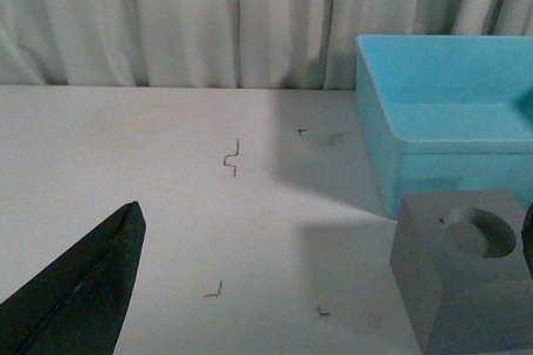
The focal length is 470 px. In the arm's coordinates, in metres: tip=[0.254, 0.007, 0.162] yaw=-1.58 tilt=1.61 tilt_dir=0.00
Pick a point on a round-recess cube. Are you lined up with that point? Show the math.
Round-recess cube: pixel (475, 284)
Going straight down, the gripper lands: below the picture
Gap right in the picture ≈ 0.122 m
Gap up in the picture ≈ 0.132 m
Picture right, in the arm's axes = (cos(yaw), sin(yaw)) = (cos(-1.58), sin(-1.58)) = (-0.009, -1.000)
Picture up, in the arm's axes = (-sin(yaw), cos(yaw)) = (1.000, -0.009)
Move = gap right × picture right + gap up × picture up = 0.122 × (-0.009, -1.000) + 0.132 × (1.000, -0.009) = (0.131, -0.123) m
Goal = tip + move = (0.254, 0.007) + (0.131, -0.123) = (0.385, -0.116) m
Distance to move = √(0.131² + (-0.123)²) = 0.180 m
Lined up (within 0.02 m)? 0.180 ≥ 0.02, so no
